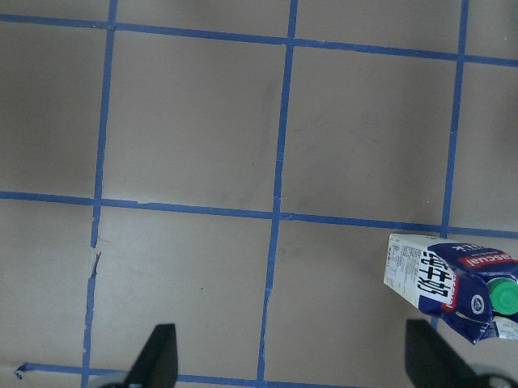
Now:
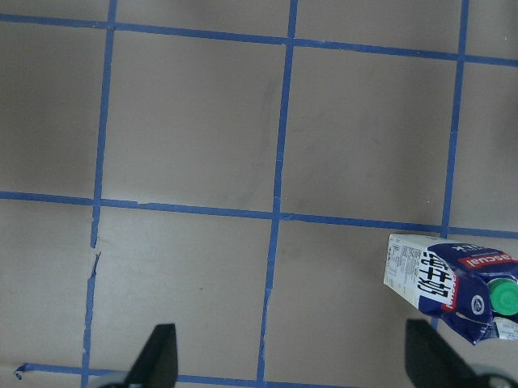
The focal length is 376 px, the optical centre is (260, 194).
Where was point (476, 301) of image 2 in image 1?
[476, 300]
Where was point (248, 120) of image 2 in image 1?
[249, 120]
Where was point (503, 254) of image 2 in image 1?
[502, 253]
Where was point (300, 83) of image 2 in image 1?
[300, 83]
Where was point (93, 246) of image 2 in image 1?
[93, 246]
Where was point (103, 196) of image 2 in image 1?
[103, 196]
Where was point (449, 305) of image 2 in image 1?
[449, 304]
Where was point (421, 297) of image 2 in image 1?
[421, 296]
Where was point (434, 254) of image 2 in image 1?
[434, 253]
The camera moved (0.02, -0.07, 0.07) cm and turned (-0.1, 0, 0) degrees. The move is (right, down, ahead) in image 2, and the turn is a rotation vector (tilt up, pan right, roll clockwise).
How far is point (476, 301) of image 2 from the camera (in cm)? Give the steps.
Match in image 1: (476, 300)
Lens distortion: small
Corrected for the turn = (476, 300) rotated by (0.1, 0, 0) degrees = (476, 299)
Shift in y = 299 - 301 = -2 px, too small to triangulate
Depth by eye ≈ 34.9 cm
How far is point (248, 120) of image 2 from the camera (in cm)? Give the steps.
Match in image 1: (249, 120)
Lens distortion: small
Corrected for the turn = (249, 120) rotated by (0.1, 0, 0) degrees = (249, 119)
Shift in x = 249 - 248 = 1 px, too small to triangulate
Depth by eye ≈ 51.4 cm
